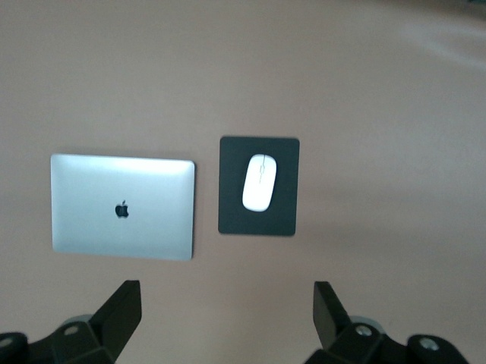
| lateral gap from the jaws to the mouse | 1.5 inches right |
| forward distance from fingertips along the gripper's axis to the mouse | 17.1 inches |
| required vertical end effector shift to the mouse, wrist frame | 1.1 inches up |
